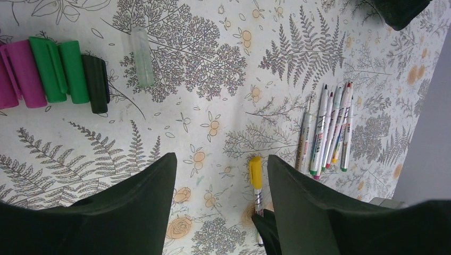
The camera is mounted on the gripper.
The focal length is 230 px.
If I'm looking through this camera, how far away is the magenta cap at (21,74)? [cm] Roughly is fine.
14
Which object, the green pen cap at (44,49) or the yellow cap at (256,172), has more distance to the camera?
yellow cap
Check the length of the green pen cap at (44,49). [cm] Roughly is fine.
4
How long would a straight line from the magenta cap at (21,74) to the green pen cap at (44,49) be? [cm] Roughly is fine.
2
